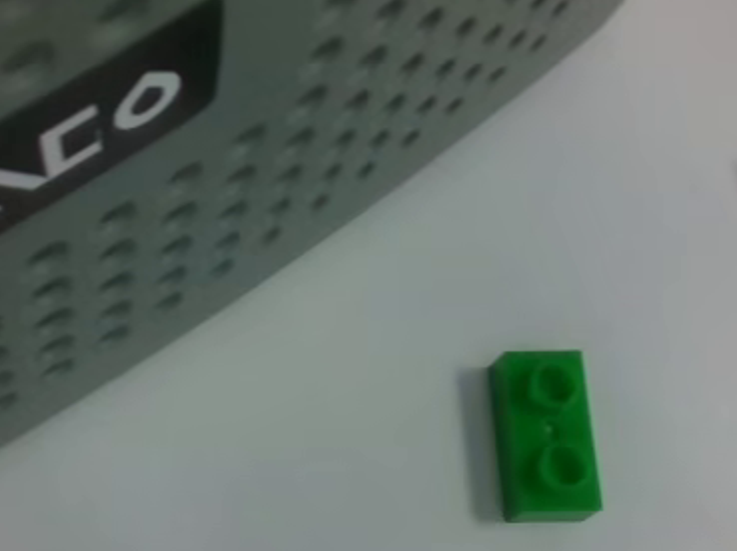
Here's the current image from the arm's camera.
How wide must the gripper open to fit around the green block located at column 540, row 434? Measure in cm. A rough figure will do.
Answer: 2
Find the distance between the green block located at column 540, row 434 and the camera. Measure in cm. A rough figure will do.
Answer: 23
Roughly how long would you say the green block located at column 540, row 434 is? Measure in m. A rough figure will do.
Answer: 0.03
